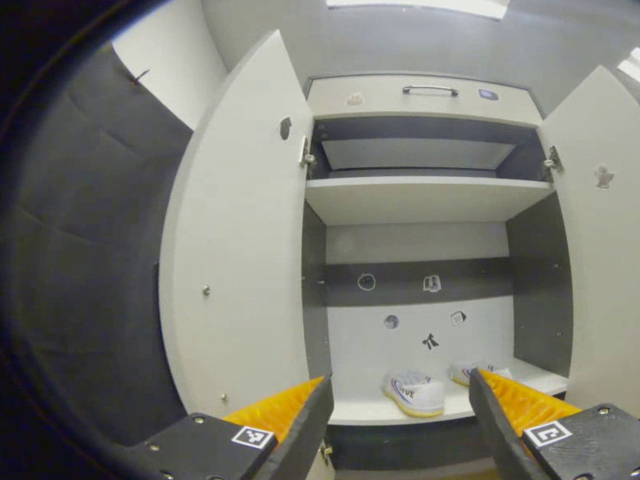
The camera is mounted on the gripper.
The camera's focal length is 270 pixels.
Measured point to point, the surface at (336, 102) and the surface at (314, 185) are 0.216 m apart.
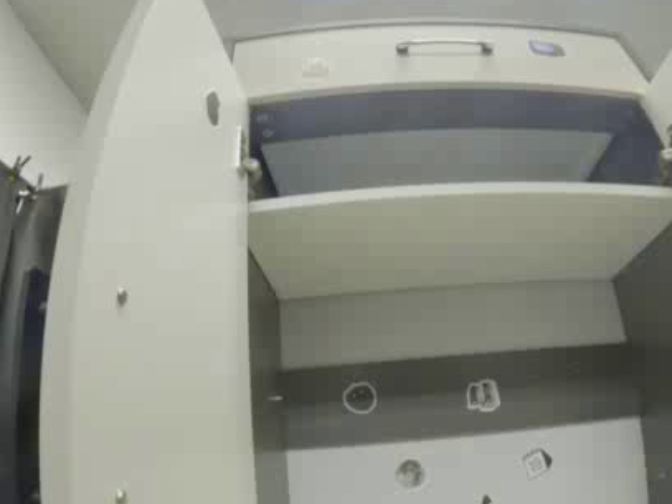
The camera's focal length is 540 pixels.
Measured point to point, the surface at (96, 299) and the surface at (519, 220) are 0.486 m apart.
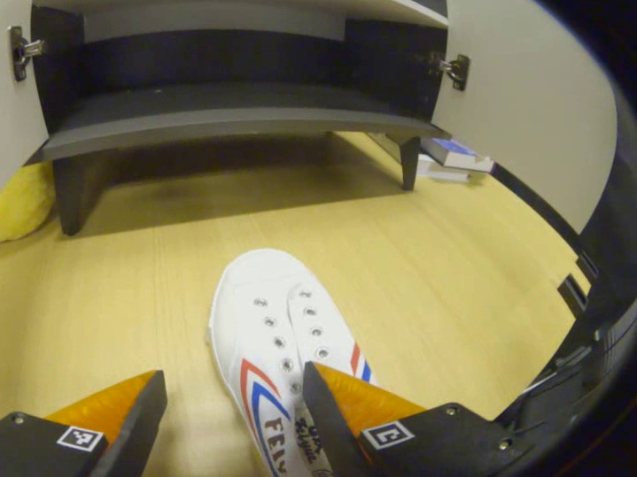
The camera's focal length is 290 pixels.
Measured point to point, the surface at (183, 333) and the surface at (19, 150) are 0.200 m apart.
